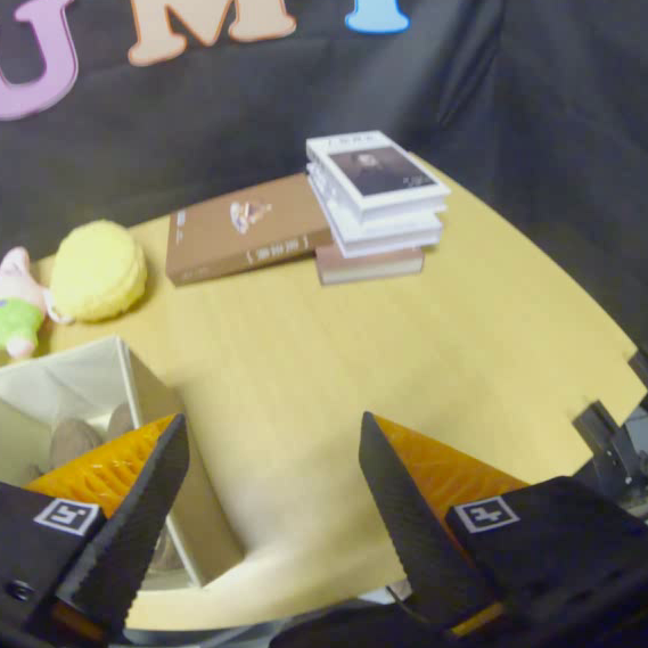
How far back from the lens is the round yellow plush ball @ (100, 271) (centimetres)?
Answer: 49.1
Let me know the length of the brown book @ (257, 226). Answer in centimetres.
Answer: 26.1
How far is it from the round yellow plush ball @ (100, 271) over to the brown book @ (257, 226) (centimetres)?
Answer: 25.5
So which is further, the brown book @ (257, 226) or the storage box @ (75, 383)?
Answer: brown book
